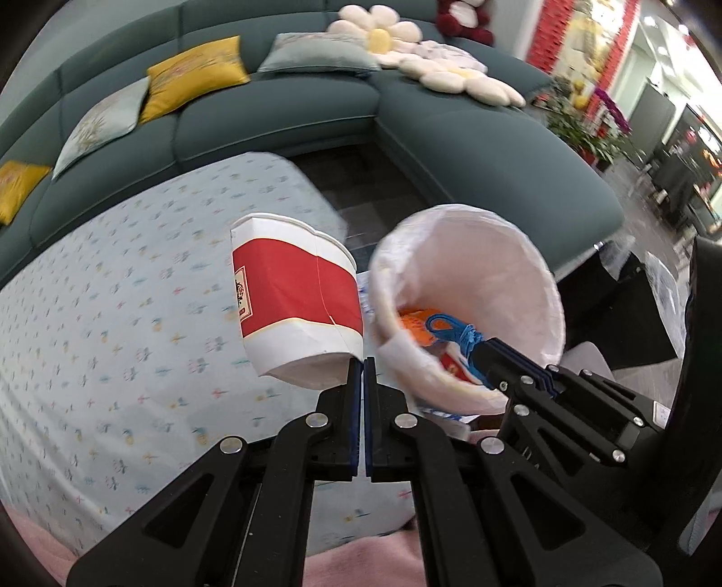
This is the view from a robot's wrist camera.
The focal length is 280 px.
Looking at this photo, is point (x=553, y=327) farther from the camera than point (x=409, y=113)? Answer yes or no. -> No.
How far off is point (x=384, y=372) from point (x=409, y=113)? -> ~78.1 centimetres
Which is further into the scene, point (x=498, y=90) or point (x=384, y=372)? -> I'd go with point (x=498, y=90).
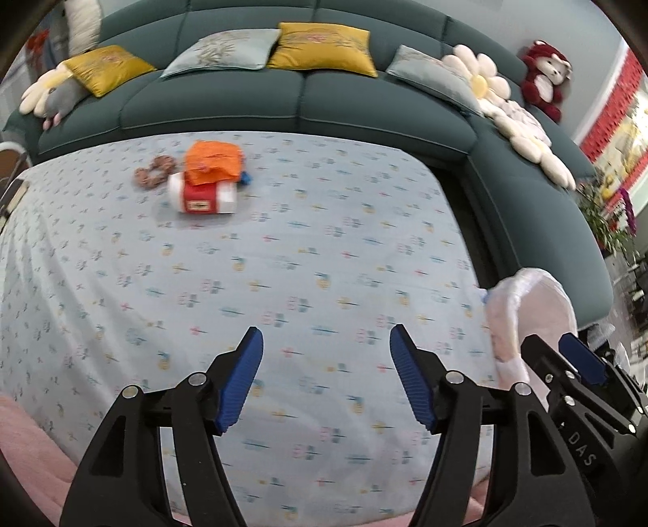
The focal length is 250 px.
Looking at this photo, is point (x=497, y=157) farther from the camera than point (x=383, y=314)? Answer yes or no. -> Yes.
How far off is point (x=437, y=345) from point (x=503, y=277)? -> ~61.6 centimetres
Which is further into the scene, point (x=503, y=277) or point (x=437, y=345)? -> I'd go with point (x=503, y=277).
